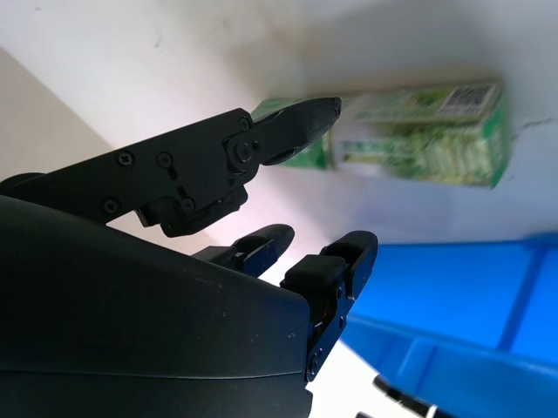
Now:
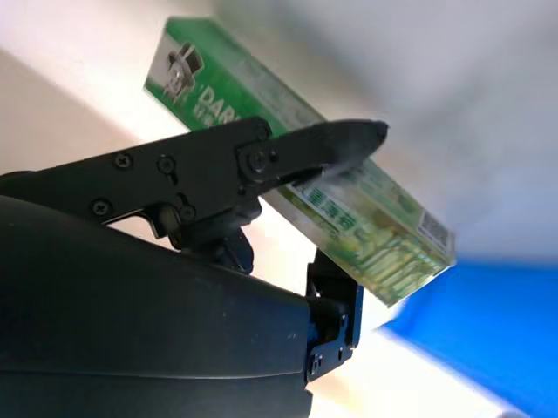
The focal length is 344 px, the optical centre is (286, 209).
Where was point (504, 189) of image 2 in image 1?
[399, 193]
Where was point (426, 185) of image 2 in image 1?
[348, 185]
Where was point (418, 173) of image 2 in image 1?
[344, 175]
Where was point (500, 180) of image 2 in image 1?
[397, 186]
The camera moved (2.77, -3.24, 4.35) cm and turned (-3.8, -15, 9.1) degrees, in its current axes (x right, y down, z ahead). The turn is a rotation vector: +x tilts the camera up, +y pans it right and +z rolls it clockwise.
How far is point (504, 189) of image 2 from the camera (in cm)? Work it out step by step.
Match in image 1: (399, 193)
Lens distortion: small
Without the rotation = (399, 193) rotated by (3.8, 15, -9.1) degrees = (505, 138)
Disparity in y = 138 - 189 = -51 px
Pixels from centre = 138 - 209 = -71 px
Depth = (focal length * move down - pixels from centre * move ahead) / disparity = (344 * (-3.24) - (-71) * 4.35) / (-51) = (-1114.56 - (-308.85)) / (-51) = -805.71 / (-51) = 15.8 cm
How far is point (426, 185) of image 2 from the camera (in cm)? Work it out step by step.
Match in image 1: (348, 185)
Lens distortion: small
Without the rotation = (348, 185) rotated by (3.8, 15, -9.1) degrees = (441, 141)
Disparity in y = 141 - 185 = -44 px
Pixels from centre = 141 - 209 = -68 px
Depth = (focal length * move down - pixels from centre * move ahead) / disparity = (344 * (-3.24) - (-68) * 4.35) / (-44) = (-1114.56 - (-295.8)) / (-44) = -818.76 / (-44) = 18.6 cm
